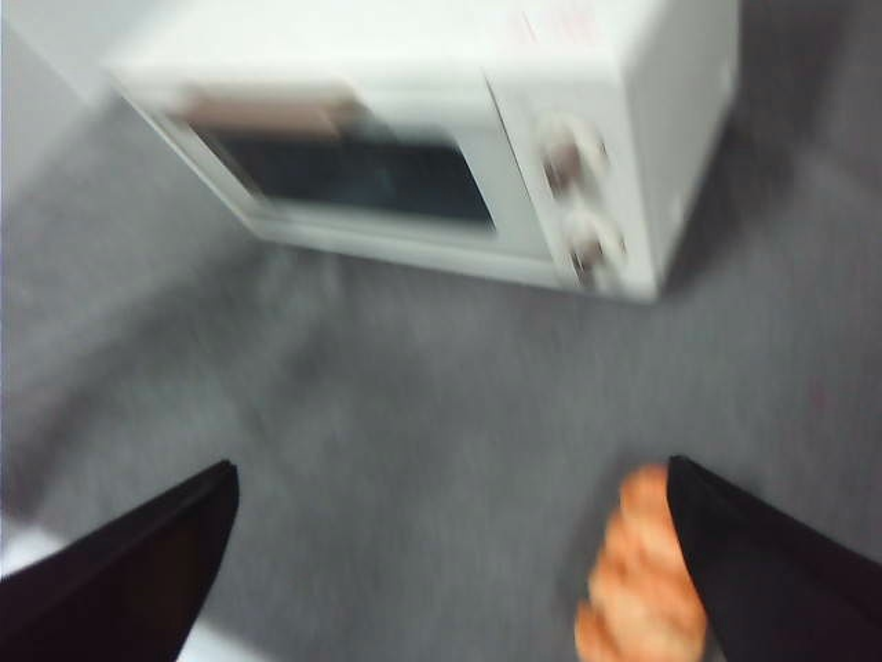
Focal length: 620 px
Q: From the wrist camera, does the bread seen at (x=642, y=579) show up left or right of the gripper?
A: right
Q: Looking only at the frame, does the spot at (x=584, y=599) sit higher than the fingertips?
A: no
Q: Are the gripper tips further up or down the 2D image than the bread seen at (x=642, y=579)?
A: up
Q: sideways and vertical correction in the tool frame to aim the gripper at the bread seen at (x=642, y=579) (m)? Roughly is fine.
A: 0.09 metres to the right, then 0.14 metres down
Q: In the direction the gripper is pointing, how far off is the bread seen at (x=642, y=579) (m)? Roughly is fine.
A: 0.12 metres
